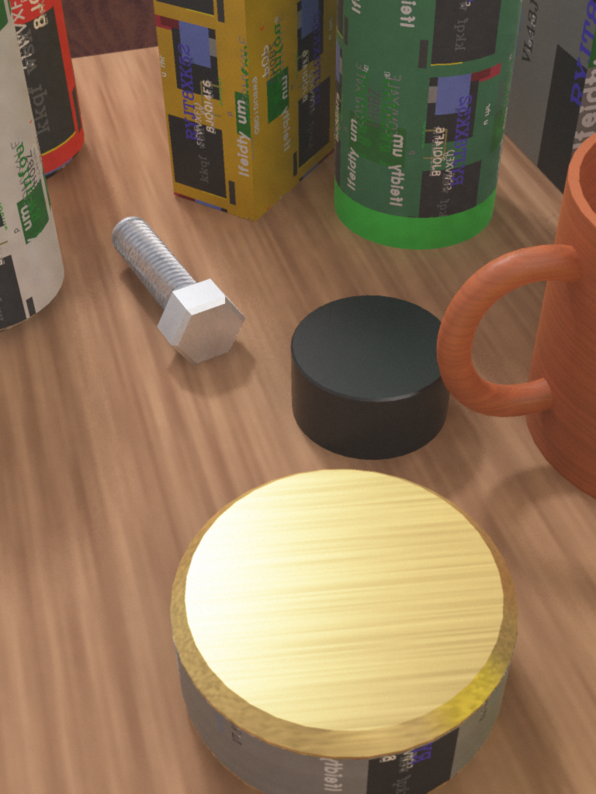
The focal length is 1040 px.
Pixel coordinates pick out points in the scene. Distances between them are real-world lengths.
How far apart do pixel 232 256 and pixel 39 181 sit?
8.6 centimetres

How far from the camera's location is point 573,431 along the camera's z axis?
0.312 metres

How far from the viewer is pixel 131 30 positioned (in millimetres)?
877

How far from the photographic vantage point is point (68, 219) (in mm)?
434

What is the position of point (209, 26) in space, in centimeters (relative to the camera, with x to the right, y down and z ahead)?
(-3.3, -13.6, 38.2)

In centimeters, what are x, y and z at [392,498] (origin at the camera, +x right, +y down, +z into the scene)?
(2.5, 2.7, 27.4)

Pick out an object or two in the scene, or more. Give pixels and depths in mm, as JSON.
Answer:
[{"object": "mug", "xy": [558, 336], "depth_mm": 305}, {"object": "can", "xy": [343, 635], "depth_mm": 243}]

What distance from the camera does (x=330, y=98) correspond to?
1.474 feet

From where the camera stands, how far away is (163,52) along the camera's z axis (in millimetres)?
401

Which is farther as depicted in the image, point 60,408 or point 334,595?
point 60,408

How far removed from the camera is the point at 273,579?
0.837ft

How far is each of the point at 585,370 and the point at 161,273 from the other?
0.518ft

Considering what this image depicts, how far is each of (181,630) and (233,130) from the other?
22.5cm

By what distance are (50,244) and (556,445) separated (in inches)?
7.51

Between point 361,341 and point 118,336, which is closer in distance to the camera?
point 361,341

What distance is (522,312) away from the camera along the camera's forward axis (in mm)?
386

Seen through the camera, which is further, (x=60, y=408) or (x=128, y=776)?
(x=60, y=408)

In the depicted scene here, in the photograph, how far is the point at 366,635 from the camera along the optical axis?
24.3 cm
